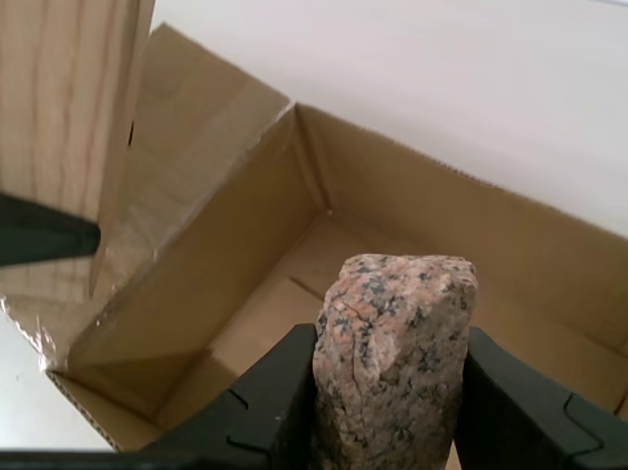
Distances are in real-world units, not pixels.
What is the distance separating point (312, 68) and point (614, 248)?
0.343 metres

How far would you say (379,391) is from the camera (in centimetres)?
7.0

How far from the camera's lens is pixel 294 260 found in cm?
36.9

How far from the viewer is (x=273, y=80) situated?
496 mm

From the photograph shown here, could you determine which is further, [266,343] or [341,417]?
[266,343]

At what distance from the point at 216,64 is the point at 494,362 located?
258 millimetres

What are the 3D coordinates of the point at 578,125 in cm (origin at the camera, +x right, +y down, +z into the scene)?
(20.3, -8.4, 38.5)

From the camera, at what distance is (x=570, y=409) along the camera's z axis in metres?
0.066

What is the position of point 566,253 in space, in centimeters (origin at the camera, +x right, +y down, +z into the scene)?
(12.6, 0.9, 25.0)

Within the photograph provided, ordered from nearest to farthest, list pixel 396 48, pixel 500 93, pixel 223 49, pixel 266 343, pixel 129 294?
pixel 129 294
pixel 266 343
pixel 500 93
pixel 396 48
pixel 223 49

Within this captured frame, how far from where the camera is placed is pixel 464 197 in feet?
0.897

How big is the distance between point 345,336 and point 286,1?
0.555 meters

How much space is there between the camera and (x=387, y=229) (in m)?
0.361

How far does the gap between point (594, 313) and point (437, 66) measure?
0.269 meters

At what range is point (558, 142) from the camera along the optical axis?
1.252 ft

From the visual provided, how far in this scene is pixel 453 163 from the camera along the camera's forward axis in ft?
1.293

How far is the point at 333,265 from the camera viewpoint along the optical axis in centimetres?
36.0

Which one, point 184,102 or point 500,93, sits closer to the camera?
point 184,102

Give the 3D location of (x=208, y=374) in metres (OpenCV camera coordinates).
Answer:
(-0.069, 0.091, 0.336)

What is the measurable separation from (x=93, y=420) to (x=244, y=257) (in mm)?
134

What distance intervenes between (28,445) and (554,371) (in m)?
0.340

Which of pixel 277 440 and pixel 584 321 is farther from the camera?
pixel 584 321

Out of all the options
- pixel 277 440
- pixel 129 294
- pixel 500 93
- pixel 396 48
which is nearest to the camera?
pixel 277 440
